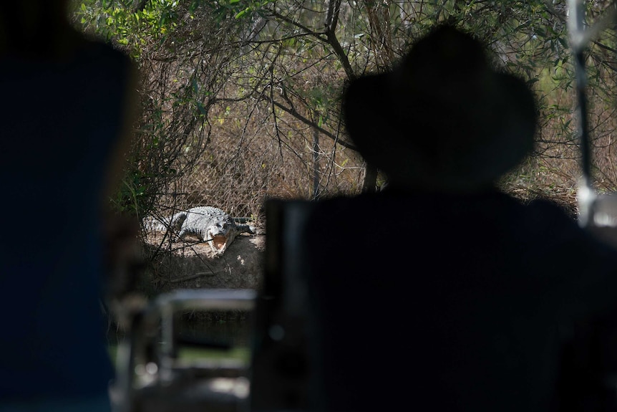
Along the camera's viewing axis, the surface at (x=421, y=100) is 8.2 ft out.
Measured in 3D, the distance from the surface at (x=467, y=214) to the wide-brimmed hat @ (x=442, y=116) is 0.6 ft.
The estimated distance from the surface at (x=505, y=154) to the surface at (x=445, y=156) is 0.4 ft.
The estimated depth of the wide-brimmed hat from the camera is 8.1 ft.
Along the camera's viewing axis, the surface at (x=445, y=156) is 8.1 ft out.
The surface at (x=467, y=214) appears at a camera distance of 8.1 ft.
